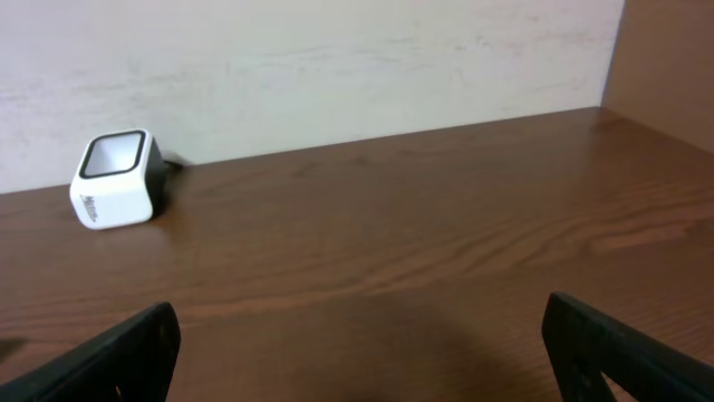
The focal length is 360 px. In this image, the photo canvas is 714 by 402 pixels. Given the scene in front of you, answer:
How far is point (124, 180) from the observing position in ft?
1.42

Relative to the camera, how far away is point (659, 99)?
1.761ft

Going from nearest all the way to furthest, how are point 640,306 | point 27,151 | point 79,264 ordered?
1. point 640,306
2. point 79,264
3. point 27,151

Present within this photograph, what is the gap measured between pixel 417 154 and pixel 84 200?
1.446 ft

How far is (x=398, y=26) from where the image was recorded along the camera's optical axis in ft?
1.76

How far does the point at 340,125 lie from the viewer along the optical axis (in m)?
0.60

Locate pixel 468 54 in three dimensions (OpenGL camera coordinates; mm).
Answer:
(181, 230, -571)

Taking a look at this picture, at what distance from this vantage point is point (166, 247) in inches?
16.10

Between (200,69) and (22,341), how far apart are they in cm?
38.5

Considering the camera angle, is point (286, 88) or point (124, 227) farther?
point (286, 88)

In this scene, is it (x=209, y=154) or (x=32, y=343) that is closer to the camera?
(x=32, y=343)

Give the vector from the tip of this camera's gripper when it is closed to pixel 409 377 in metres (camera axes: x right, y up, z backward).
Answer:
(0.039, -0.089, -0.155)

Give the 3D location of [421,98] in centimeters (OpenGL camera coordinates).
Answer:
(11.1, 16.6, -59.6)

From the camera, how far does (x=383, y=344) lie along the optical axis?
0.900 ft

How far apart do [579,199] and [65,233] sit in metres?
0.63

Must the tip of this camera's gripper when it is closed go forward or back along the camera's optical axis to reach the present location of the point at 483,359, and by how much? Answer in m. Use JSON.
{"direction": "forward", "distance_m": 0.161}

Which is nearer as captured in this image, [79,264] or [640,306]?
[640,306]

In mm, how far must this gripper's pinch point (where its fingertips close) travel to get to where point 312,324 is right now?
216

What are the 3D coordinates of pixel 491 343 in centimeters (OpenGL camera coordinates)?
(10.2, -10.6, -26.6)

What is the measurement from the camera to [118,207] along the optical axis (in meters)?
0.44

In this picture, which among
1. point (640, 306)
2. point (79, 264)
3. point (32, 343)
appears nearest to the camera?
point (640, 306)

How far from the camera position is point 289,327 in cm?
29.6

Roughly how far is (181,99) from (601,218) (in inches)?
22.59

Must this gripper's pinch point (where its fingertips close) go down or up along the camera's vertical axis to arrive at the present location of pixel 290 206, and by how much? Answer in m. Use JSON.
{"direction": "up", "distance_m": 0.027}

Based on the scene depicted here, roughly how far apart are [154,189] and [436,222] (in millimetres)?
365

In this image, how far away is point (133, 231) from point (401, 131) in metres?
0.42

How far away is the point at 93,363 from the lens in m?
0.07
